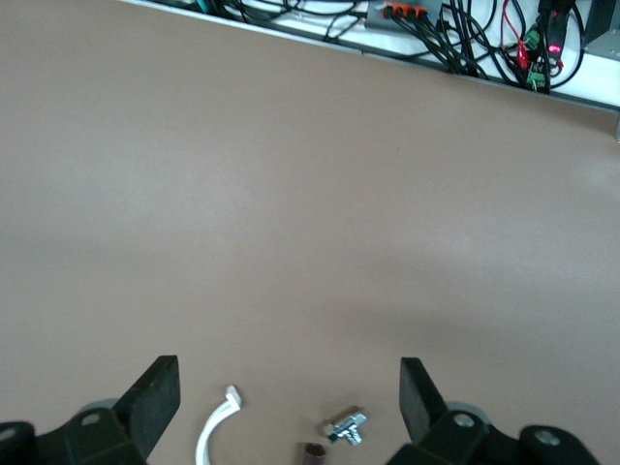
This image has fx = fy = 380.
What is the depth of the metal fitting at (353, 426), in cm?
51.3
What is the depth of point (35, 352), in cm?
51.5
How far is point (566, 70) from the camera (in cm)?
52.7
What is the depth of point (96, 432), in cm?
10.1
